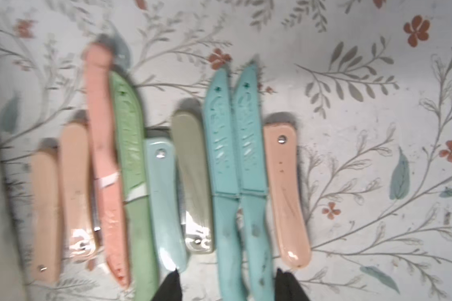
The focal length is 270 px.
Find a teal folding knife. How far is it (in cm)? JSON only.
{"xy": [234, 132], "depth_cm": 18.8}
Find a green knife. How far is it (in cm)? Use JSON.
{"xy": [129, 134], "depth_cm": 19.1}
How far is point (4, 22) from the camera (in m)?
0.190
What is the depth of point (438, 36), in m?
0.174
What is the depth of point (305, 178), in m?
0.193
